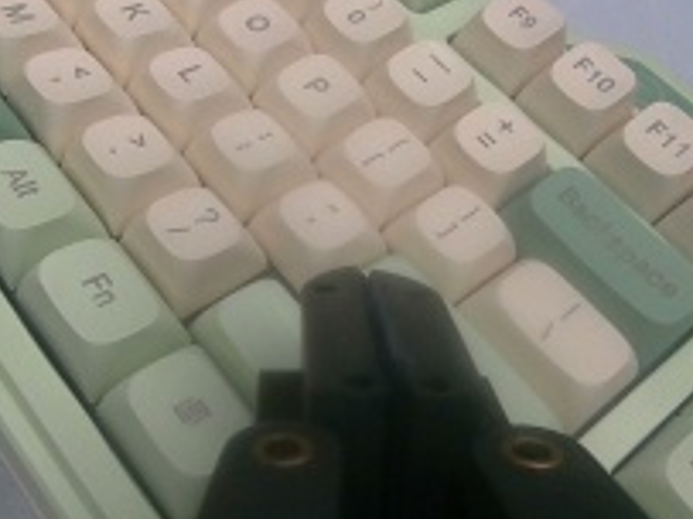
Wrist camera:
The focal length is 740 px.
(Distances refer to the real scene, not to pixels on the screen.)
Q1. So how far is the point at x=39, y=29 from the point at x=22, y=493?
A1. Somewhere around 8.2 cm.

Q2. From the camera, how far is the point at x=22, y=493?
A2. The depth is 11.4 cm.

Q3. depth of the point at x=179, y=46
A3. Somewhere near 14.2 cm.

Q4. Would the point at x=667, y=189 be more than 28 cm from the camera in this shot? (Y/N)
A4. N.

